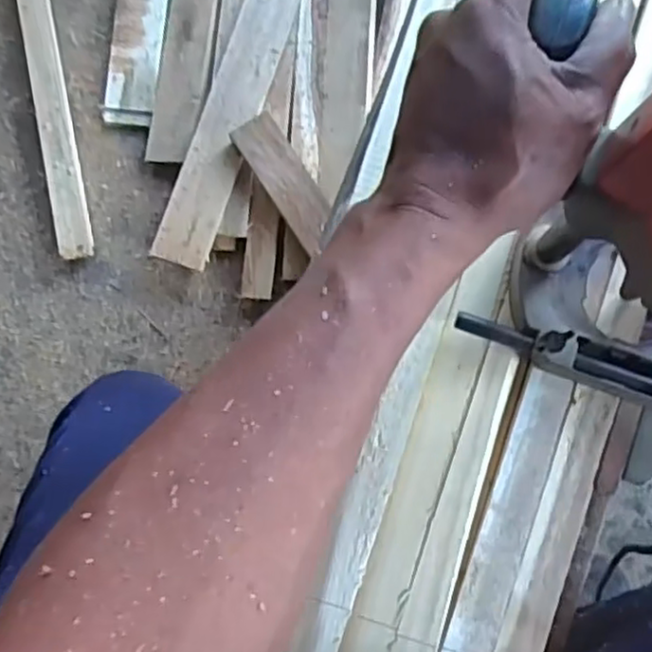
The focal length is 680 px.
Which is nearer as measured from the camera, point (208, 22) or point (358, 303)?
point (358, 303)

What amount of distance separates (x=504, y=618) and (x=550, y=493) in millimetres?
83

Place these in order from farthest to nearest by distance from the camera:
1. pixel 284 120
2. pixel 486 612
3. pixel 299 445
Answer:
pixel 284 120 → pixel 486 612 → pixel 299 445

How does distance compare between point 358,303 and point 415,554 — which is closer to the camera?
point 358,303

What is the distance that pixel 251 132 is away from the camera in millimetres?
963

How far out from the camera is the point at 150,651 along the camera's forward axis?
0.591 feet

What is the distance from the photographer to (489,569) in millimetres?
411

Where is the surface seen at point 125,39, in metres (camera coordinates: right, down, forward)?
(-0.297, -0.426, 1.062)

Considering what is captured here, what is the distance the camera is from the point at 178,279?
1.006 metres

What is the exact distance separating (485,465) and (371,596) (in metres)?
0.109

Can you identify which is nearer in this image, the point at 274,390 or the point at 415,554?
the point at 274,390

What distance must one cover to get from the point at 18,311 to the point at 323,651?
78.1cm

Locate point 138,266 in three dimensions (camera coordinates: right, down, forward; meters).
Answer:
(-0.271, -0.085, 1.013)

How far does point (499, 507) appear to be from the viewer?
0.418m

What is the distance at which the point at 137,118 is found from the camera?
105.0 cm

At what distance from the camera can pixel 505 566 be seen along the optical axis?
41.2cm

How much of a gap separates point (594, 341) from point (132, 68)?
0.879 metres

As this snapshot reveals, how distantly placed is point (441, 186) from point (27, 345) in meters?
0.894

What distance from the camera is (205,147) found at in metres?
0.987

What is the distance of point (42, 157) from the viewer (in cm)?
103.2

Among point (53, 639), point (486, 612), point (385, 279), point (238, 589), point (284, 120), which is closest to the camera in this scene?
point (53, 639)

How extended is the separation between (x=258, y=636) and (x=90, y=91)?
1051 millimetres

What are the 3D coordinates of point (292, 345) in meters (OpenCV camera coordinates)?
(-0.011, 0.007, 0.227)
